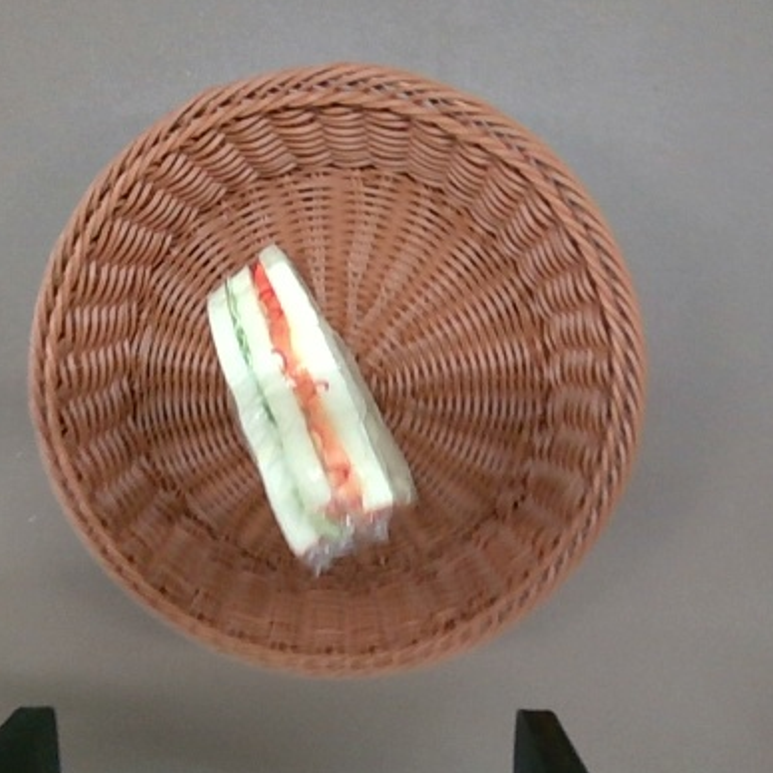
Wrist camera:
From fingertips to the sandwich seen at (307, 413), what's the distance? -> 18.0 cm
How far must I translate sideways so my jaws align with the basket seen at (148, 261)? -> 8.8 cm to the left
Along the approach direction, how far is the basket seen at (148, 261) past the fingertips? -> 24.7 cm
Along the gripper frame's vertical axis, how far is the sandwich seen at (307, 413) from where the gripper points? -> 4.9 cm up
